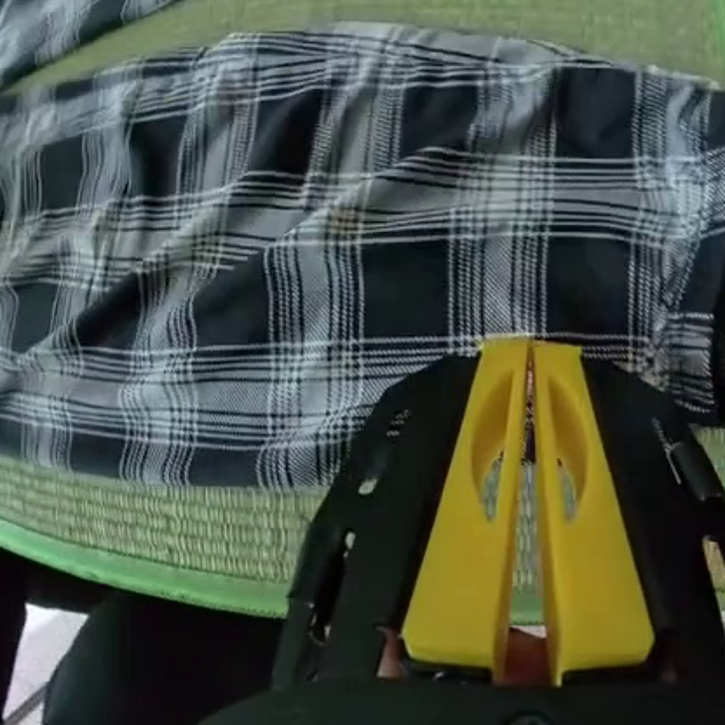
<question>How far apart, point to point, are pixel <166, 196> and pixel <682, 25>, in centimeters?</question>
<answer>27.8 centimeters</answer>
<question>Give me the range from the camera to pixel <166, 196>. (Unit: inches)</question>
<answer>9.6 inches</answer>
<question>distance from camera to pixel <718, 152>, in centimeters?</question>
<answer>14.0 centimeters</answer>
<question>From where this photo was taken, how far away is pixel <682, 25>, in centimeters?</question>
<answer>17.9 centimeters</answer>
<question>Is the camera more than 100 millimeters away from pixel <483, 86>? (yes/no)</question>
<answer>yes</answer>
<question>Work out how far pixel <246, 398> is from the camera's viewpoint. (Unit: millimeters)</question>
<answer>223 millimeters</answer>
